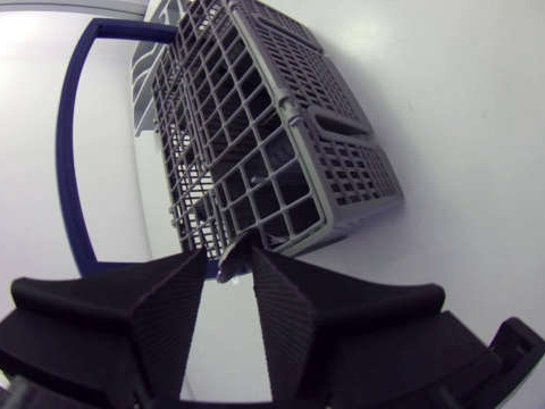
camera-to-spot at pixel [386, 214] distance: 20.0cm
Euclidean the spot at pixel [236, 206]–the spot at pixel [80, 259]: 9.0cm
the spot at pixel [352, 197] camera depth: 12.4cm
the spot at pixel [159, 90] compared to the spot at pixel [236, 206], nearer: The spot at pixel [236, 206]
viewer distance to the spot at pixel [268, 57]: 12.9cm
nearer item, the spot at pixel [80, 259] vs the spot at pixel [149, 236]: The spot at pixel [80, 259]
